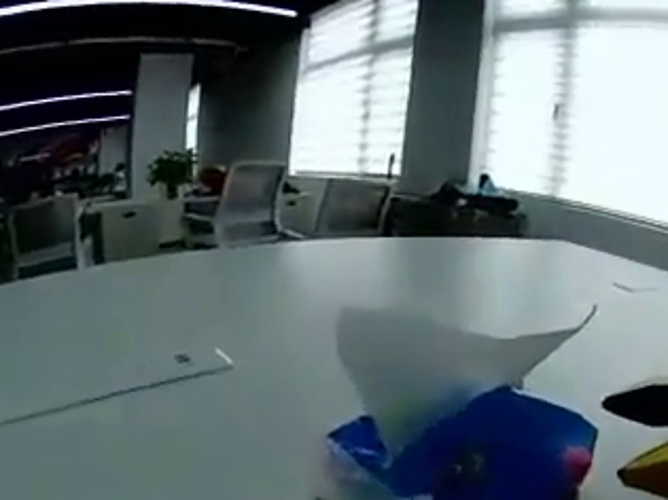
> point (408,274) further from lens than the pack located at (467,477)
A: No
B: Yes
B
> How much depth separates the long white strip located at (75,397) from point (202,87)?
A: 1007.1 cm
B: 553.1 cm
B
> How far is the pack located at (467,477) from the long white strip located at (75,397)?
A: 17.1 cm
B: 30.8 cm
B
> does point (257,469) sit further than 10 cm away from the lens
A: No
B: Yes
B
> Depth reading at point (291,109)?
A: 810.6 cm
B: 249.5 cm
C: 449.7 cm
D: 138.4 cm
C
